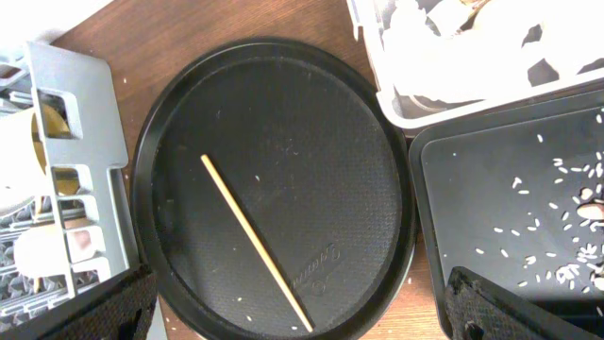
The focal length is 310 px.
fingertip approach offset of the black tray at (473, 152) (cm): 18.4
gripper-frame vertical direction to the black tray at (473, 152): down
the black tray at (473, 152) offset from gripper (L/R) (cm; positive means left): -15.4
